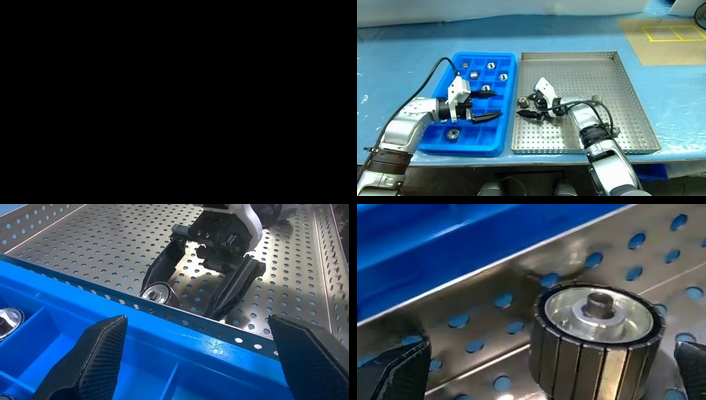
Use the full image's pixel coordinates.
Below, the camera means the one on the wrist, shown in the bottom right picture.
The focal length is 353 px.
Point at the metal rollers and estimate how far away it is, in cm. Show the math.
Location: (596, 344)
Endpoints: (531, 338), (654, 357)
Span in pixels = sqrt((654 - 531)^2 + (357 - 338)^2) = 124 px
Actual span: about 3.2 cm
Depth = focal length * actual span / span in pixels = 353 * 3.2 / 124 = 9.1 cm
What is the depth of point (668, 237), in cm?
11.0
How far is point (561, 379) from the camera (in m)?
0.092
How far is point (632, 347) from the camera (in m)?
0.085
